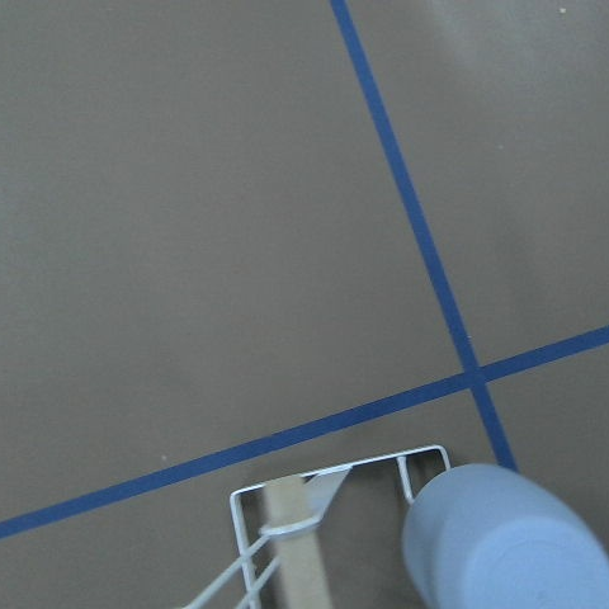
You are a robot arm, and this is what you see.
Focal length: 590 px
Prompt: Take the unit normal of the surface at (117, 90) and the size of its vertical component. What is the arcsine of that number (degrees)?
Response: 90

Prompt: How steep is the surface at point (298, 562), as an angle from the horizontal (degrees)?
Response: 4

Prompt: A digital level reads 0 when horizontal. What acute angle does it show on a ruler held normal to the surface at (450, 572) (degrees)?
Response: 28

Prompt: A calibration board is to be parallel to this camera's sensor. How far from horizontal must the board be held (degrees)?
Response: 14

